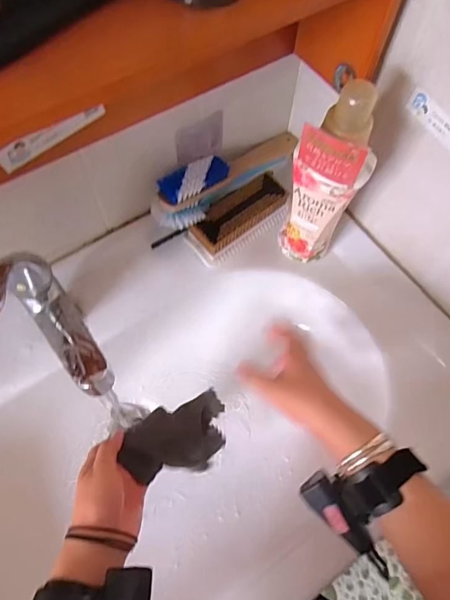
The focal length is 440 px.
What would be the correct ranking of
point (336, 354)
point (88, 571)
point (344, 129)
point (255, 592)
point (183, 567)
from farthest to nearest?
point (336, 354), point (183, 567), point (255, 592), point (344, 129), point (88, 571)

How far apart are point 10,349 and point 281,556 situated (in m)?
0.39

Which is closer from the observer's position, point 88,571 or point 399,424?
point 88,571

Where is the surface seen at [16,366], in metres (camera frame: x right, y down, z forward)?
(-0.255, 0.081, 0.539)

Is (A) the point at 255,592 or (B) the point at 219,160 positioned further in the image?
(B) the point at 219,160

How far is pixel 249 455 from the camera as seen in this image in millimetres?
595

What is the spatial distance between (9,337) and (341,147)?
0.43m

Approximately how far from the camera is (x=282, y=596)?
1.468 feet

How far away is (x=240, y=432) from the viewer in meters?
0.62

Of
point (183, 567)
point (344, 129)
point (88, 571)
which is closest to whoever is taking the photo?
point (88, 571)

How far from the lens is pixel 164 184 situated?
1.758 ft

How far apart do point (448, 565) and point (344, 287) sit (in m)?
0.34

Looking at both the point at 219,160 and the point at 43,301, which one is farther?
the point at 219,160

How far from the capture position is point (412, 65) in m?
0.43

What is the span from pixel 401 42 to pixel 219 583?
58.8 cm

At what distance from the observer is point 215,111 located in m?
0.53

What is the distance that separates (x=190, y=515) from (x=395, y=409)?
0.29m

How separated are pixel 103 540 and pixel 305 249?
1.299ft

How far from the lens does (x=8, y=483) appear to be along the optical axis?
51.9 centimetres

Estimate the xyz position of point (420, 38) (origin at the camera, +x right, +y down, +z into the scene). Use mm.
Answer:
(179, -239, 407)

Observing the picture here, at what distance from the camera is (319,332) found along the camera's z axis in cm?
60.7

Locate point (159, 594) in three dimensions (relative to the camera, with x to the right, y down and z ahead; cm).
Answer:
(-7.4, 32.9, 49.1)

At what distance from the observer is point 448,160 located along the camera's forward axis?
1.461ft
